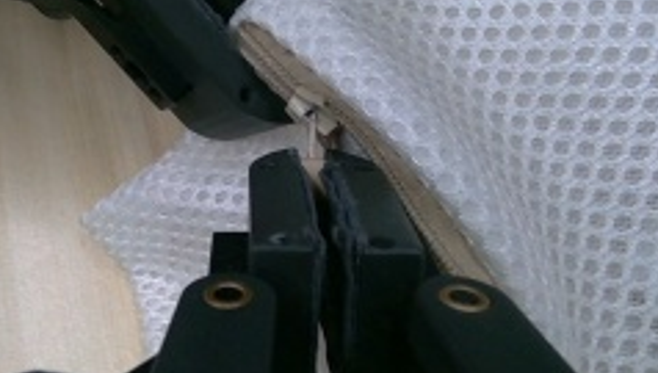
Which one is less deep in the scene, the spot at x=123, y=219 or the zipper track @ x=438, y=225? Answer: Closer: the zipper track @ x=438, y=225
